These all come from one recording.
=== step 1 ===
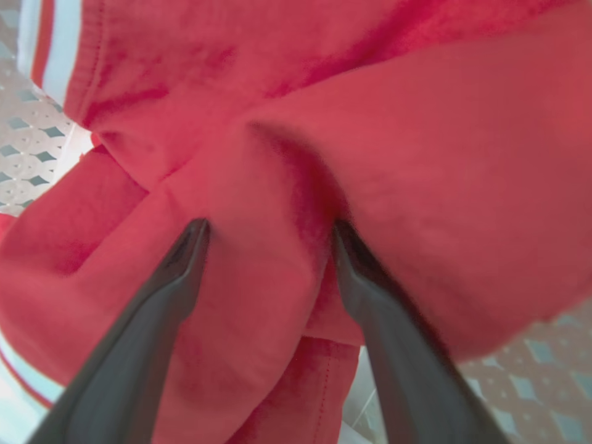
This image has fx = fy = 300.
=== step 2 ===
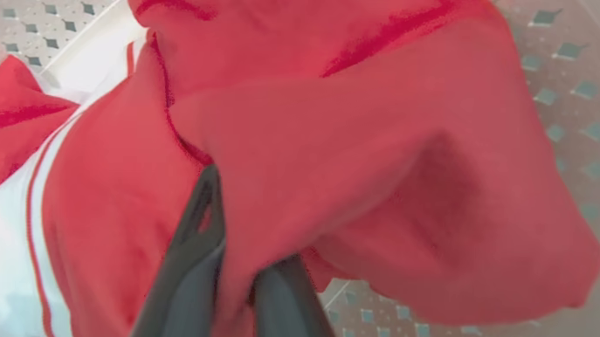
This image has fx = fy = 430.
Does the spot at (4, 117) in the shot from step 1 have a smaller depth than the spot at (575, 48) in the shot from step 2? Yes
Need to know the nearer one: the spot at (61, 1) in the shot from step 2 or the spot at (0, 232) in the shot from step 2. spot at (0, 232) in the shot from step 2
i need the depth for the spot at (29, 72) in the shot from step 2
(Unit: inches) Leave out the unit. 6.5
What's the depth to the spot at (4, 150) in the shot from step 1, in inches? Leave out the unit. 3.9
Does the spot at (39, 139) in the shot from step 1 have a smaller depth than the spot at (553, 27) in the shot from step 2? Yes
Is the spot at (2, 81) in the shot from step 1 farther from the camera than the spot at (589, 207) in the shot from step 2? No
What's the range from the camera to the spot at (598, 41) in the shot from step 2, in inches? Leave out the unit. 5.6
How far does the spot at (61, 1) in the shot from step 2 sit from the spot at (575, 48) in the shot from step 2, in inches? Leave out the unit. 7.3
